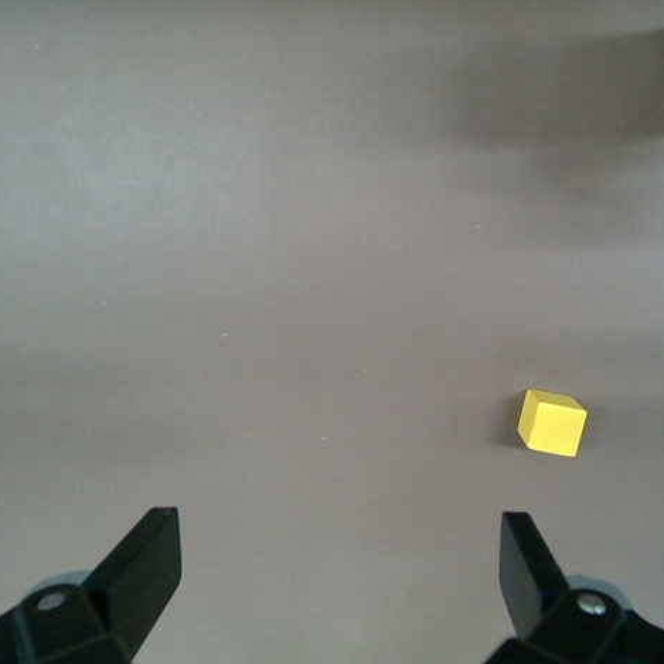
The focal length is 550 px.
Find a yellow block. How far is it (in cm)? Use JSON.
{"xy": [552, 419], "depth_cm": 53.0}
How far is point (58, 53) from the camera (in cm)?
52.9
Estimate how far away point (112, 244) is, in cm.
56.0
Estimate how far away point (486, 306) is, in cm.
56.1
